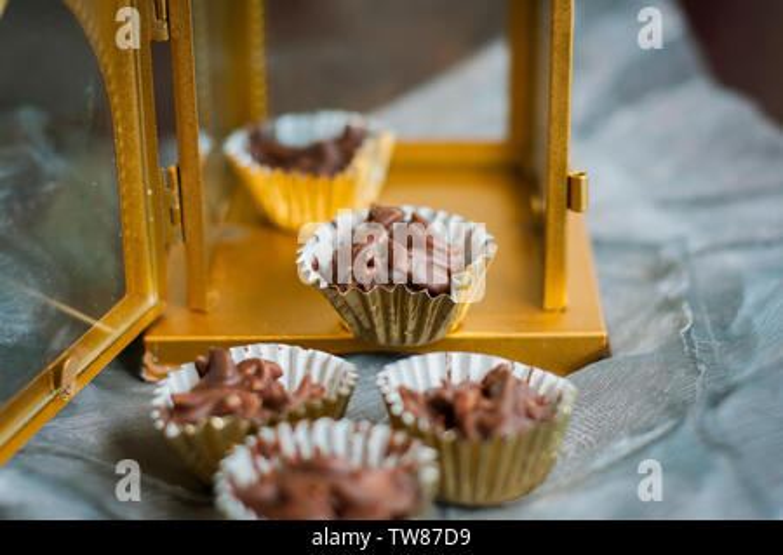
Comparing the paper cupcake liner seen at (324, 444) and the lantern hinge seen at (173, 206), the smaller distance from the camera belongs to the paper cupcake liner.
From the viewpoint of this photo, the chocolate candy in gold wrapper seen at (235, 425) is 333 mm away.
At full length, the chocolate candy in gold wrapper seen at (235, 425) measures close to 43 mm.
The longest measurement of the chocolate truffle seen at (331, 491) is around 35 mm.
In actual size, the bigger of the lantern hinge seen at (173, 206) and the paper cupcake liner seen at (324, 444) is the paper cupcake liner.
